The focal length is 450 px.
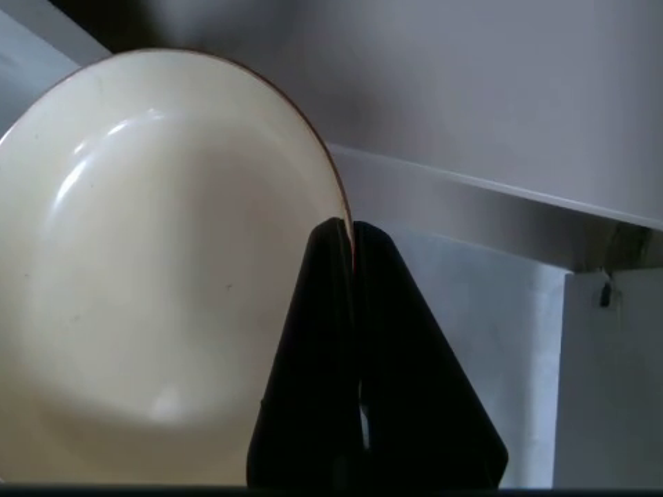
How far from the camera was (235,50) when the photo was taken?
1.119 feet

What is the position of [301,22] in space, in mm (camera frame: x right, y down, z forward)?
(-22, -168, 334)

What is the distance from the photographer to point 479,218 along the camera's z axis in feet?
2.072

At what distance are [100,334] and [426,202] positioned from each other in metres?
0.533

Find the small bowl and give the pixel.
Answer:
(138,262)

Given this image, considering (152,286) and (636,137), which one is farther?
(636,137)

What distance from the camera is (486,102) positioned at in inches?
12.68

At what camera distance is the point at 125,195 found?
7.15 inches

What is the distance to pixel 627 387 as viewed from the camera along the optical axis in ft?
1.487

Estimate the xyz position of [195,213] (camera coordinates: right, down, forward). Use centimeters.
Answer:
(-5.4, -1.4, 17.7)

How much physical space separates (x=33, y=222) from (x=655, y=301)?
0.492 metres

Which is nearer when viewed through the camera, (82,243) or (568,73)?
(82,243)

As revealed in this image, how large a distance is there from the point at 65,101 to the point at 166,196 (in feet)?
0.165

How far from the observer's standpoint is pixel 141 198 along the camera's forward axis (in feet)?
0.593

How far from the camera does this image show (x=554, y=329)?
71.5cm

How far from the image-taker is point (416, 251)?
0.768 m

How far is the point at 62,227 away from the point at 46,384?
63 mm

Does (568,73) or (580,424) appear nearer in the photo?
(568,73)
